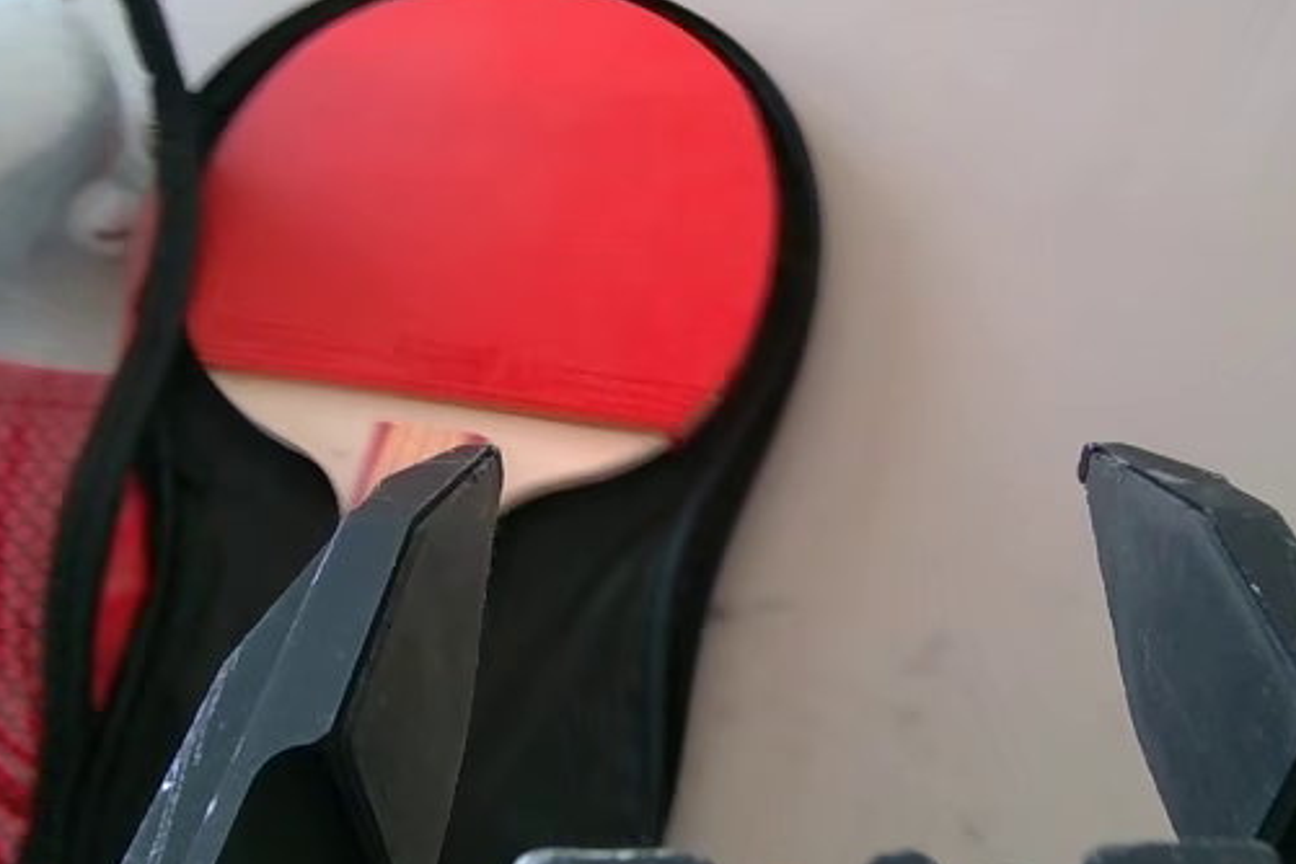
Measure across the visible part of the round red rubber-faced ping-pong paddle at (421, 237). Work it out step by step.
True span: about 14.4 cm
Edge pixels: (206, 241), (775, 232)
Span in pixels = sqrt((775 - 206)^2 + (241 - 232)^2) = 569 px
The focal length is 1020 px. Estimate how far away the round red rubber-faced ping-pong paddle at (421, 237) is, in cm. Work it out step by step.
Distance from the camera = focal length * true span / span in pixels = 1020 * 14.4 / 569 = 25.8 cm
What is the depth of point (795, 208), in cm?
27.8
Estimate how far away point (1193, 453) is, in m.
0.26
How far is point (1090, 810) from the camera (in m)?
0.22
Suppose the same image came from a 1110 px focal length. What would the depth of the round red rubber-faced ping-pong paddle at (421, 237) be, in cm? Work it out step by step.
Distance from the camera = focal length * true span / span in pixels = 1110 * 14.4 / 569 = 28.1 cm
